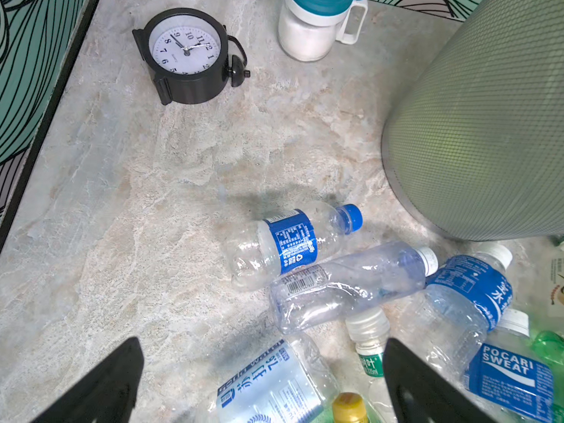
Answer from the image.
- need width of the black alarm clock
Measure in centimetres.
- 11.0 centimetres
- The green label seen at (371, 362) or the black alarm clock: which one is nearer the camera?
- The green label
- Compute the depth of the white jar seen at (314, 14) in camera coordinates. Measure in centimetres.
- 30.2 centimetres
